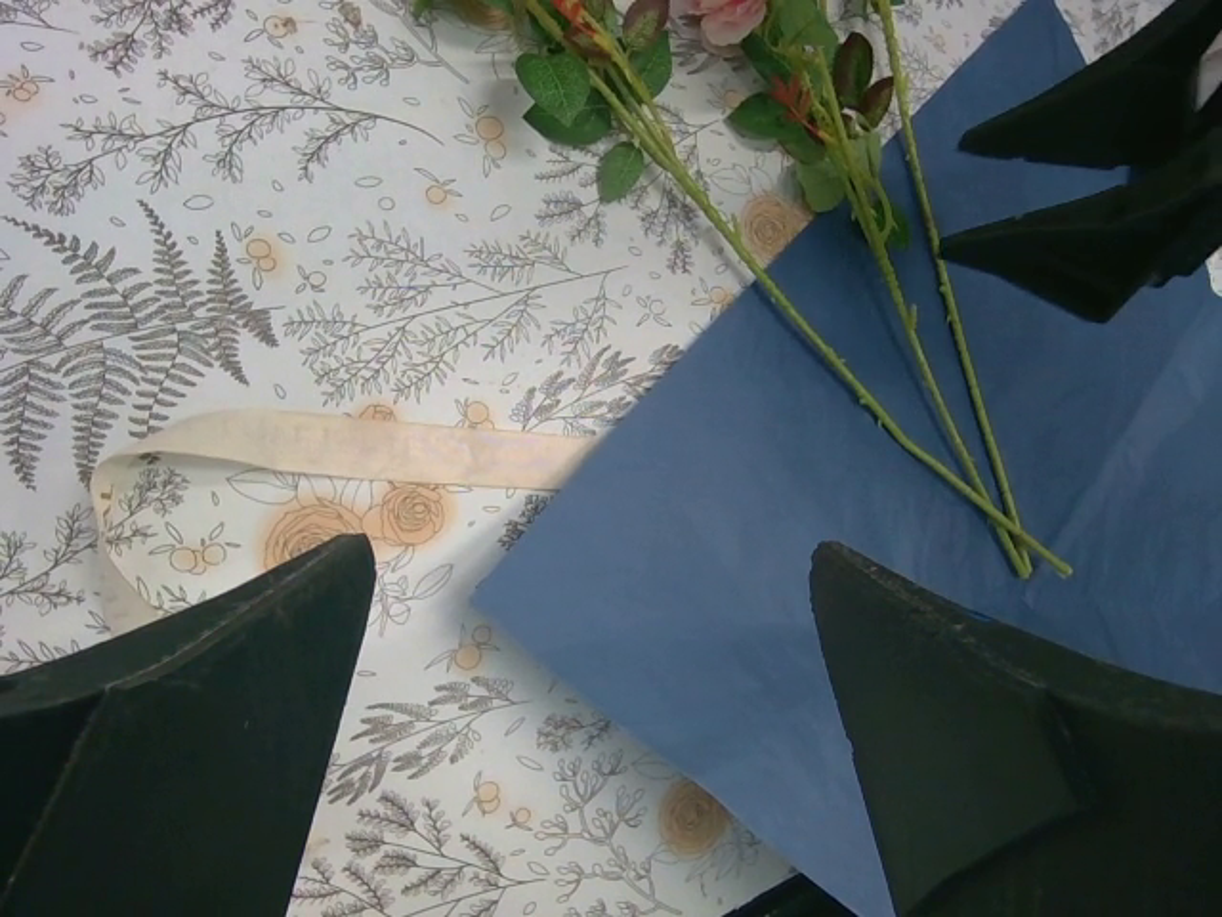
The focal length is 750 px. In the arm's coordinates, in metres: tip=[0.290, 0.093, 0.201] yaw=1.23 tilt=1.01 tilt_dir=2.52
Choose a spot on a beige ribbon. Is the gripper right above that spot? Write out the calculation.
Beige ribbon: pixel (277, 440)
Where the gripper would land: (417, 538)
Gap right in the image ≈ -0.057 m
Gap up in the image ≈ 0.039 m
Image right, in the arm's axes = (cos(yaw), sin(yaw)) = (cos(1.23), sin(1.23)) = (0.334, 0.942)
Image up, in the arm's axes = (-sin(yaw), cos(yaw)) = (-0.942, 0.334)
Move = gap right × image right + gap up × image up = -0.057 × (0.334, 0.942) + 0.039 × (-0.942, 0.334) = (-0.056, -0.041) m
New position = tip + move = (0.290, 0.093) + (-0.056, -0.041) = (0.234, 0.052) m
Length of the move = √((-0.056)² + (-0.041)²) = 0.069 m
Lined up (within 0.02 m)? 0.069 ≥ 0.02, so no
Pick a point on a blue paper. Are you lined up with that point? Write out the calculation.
Blue paper: pixel (655, 583)
Where the gripper would land: (417, 538)
Gap right in the image ≈ 0.110 m
Gap up in the image ≈ -0.022 m
Image right, in the arm's axes = (cos(yaw), sin(yaw)) = (cos(1.23), sin(1.23)) = (0.334, 0.942)
Image up, in the arm's axes = (-sin(yaw), cos(yaw)) = (-0.942, 0.334)
Move = gap right × image right + gap up × image up = 0.110 × (0.334, 0.942) + (-0.022) × (-0.942, 0.334) = (0.057, 0.096) m
New position = tip + move = (0.290, 0.093) + (0.057, 0.096) = (0.347, 0.189) m
Length of the move = √(0.057² + 0.096²) = 0.112 m
Lined up (within 0.02 m)? 0.112 ≥ 0.02, so no
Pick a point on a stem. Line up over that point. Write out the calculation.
Stem: pixel (913, 157)
Where the gripper would land: (417, 538)
Gap right in the image ≈ 0.281 m
Gap up in the image ≈ 0.223 m
Image right, in the arm's axes = (cos(yaw), sin(yaw)) = (cos(1.23), sin(1.23)) = (0.334, 0.942)
Image up, in the arm's axes = (-sin(yaw), cos(yaw)) = (-0.942, 0.334)
Move = gap right × image right + gap up × image up = 0.281 × (0.334, 0.942) + 0.223 × (-0.942, 0.334) = (-0.116, 0.339) m
New position = tip + move = (0.290, 0.093) + (-0.116, 0.339) = (0.174, 0.432) m
Length of the move = √((-0.116)² + 0.339²) = 0.358 m
Lined up before moving (within 0.02 m)? 0.358 ≥ 0.02, so no
